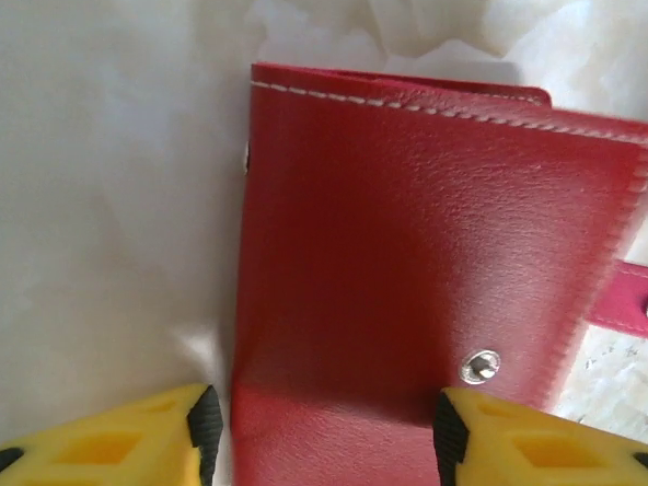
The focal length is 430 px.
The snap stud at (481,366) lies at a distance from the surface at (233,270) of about 6 cm.
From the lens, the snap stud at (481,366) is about 9 cm away.
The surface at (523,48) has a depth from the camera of 11 cm.
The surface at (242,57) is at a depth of 8 cm.
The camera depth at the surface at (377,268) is 8 cm.
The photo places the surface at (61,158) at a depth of 7 cm.
